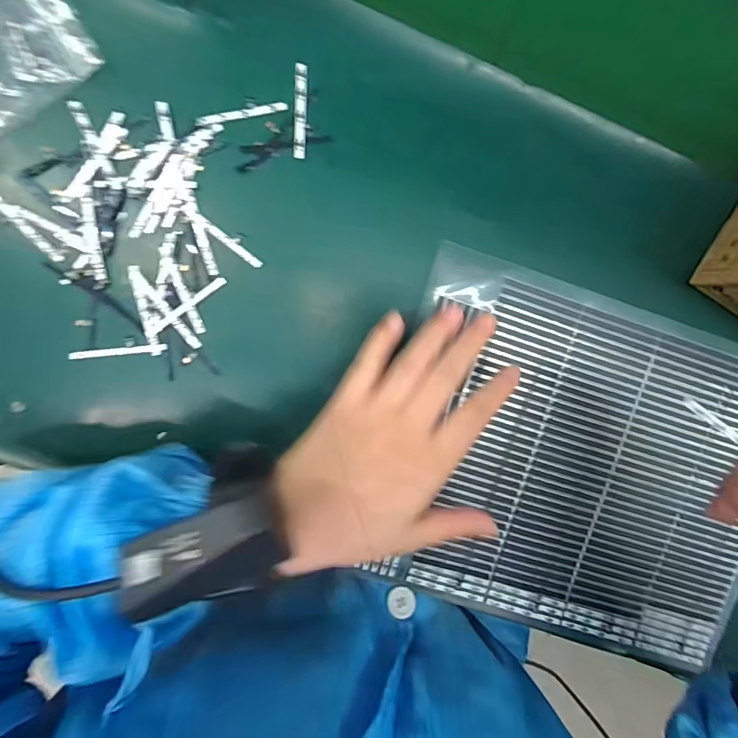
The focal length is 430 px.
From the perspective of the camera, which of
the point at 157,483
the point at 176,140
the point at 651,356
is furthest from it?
the point at 651,356

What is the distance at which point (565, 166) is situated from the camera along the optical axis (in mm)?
282

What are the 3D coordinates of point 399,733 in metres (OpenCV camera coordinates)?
(0.017, 0.193, 0.233)

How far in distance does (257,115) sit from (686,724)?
443 millimetres

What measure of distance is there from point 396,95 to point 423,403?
0.206 metres

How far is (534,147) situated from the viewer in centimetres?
27.8

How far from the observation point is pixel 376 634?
279 millimetres

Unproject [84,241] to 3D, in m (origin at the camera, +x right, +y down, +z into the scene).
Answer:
(-0.181, -0.082, 0.281)

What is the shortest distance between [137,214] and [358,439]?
205mm

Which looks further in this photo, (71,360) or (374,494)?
(71,360)

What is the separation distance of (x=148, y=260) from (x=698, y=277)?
1.243 feet

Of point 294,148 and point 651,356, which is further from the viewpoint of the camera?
point 651,356

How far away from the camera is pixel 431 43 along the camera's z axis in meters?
0.277

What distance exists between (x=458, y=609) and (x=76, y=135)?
40.8cm

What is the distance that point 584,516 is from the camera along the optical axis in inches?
12.46

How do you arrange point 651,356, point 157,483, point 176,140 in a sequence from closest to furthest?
point 157,483
point 176,140
point 651,356

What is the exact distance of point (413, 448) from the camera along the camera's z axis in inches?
9.28

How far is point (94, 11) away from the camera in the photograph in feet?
0.850

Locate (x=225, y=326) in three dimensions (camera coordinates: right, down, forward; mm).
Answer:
(-96, -29, 292)

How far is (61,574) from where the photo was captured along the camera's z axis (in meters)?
0.197

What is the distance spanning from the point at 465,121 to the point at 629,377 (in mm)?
216

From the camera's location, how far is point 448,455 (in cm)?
24.0

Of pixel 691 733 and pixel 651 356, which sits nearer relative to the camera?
pixel 691 733
